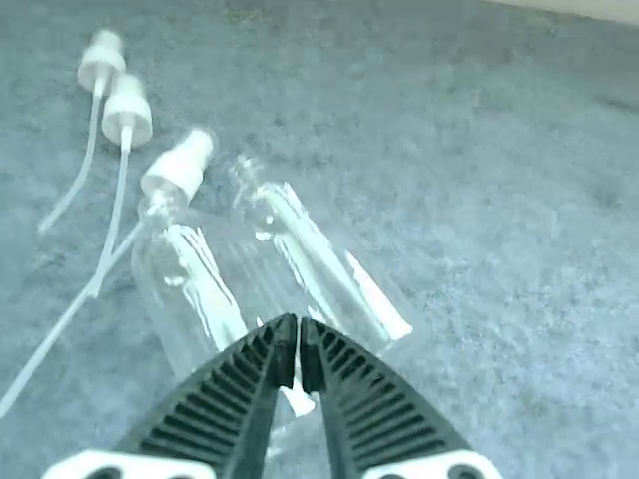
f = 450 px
point (34,22) range from camera: 27.8 cm
measured depth of point (437,259): 21.5 cm
depth to point (290,135): 25.1 cm
point (321,48) camera range: 30.6 cm
point (455,124) depth (from camera): 27.8 cm
point (476,75) camera distance: 31.4 cm
